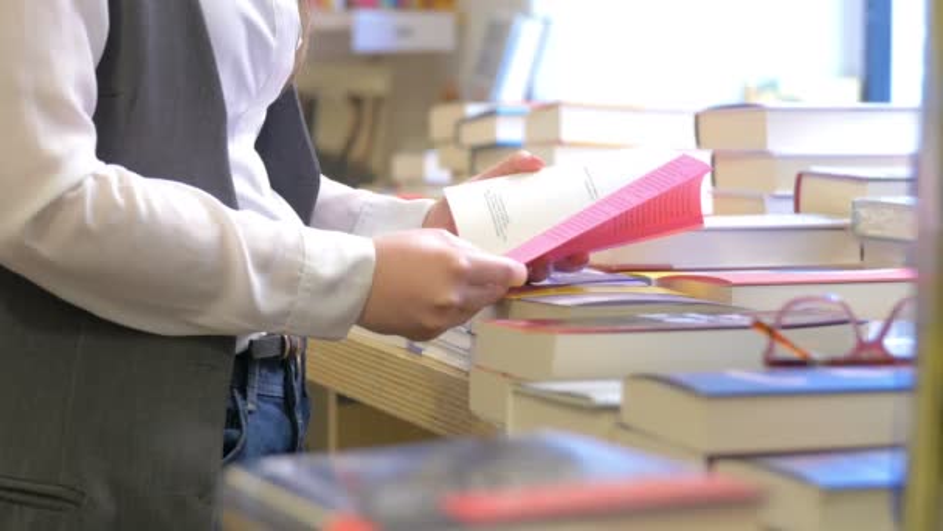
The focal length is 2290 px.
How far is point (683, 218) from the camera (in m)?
1.536
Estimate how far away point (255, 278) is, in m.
1.342
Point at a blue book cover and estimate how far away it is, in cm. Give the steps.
Position in the image: (794, 382)
Opposite edges: (645, 376), (912, 379)
Apparent size = sqrt((912 - 645)^2 + (379 - 376)^2) = 267 px
Real size ≈ 13.2 cm
Distance from the camera = focal length * real size / apparent size = 2290 * 13.2 / 267 = 113.2 cm
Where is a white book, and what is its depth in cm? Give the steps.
Position in the image: (638, 345)
Opposite edges: (473, 351), (846, 333)
Apparent size = sqrt((846 - 473)^2 + (351 - 333)^2) = 373 px
Real size ≈ 20.8 cm
Distance from the camera = focal length * real size / apparent size = 2290 * 20.8 / 373 = 127.7 cm
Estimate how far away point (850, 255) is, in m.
1.736
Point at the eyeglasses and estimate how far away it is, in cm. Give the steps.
Position in the image: (842, 342)
Opposite edges: (754, 328), (914, 334)
Apparent size = sqrt((914 - 754)^2 + (334 - 328)^2) = 160 px
Real size ≈ 9.1 cm
Distance from the camera = focal length * real size / apparent size = 2290 * 9.1 / 160 = 130.2 cm
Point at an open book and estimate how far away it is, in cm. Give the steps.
Position in the image: (582, 207)
Opposite edges: (455, 219), (700, 191)
Apparent size = sqrt((700 - 455)^2 + (219 - 191)^2) = 247 px
Real size ≈ 16.2 cm
Distance from the camera = focal length * real size / apparent size = 2290 * 16.2 / 247 = 150.2 cm
